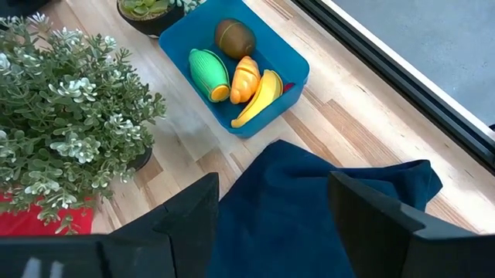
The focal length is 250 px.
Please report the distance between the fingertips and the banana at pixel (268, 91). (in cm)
24.0 centimeters

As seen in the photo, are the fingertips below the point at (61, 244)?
No

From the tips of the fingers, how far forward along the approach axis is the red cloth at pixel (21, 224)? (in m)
0.181 meters

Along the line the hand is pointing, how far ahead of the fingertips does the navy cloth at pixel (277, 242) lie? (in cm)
13.9 centimeters

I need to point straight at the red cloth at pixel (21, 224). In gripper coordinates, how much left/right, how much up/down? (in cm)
Left by 32.8 centimeters; down by 17.3 centimeters

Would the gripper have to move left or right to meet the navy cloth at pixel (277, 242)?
Right

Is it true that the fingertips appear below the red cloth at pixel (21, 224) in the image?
No

